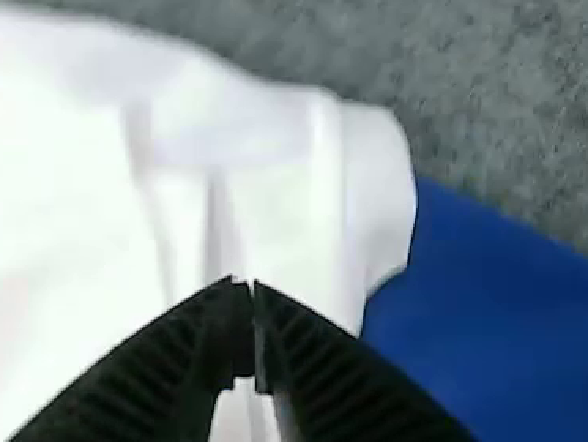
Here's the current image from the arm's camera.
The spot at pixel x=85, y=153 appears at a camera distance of 7.3 in.
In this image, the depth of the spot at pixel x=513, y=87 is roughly 8.2 in.
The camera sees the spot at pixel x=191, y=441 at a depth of 4.0 in.
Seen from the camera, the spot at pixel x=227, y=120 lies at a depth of 7.4 in.
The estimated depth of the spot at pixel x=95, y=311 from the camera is 7.6 in.
